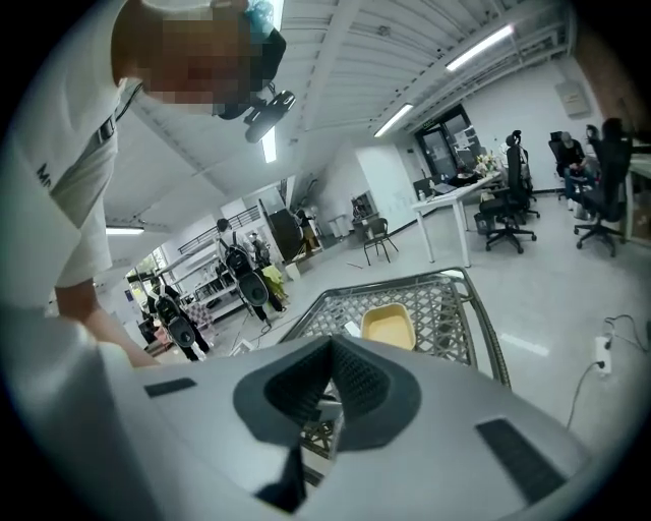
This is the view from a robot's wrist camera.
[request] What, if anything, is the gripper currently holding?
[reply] The gripper does not appear to be holding anything.
[request] In this picture, how far from the camera is the table near column 448, row 304 in feet? Round it. Number only.
[reply] 1
[request] The surface at column 460, row 258 — depth in feet? Round it. Number only.
[reply] 5
[request] Please determine how far apart the tan oblong tray near column 387, row 327 and the surface at column 287, row 118 are. [feet] Round it. Number only.
[reply] 10
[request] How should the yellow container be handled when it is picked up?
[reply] It should be grasped gently by its rim and kept level.
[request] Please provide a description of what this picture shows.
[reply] The picture shows a wide-angle view of a bright indoor workspace with desks, office chairs and people, seen from above a gripper facing a metal mesh basket or cart.
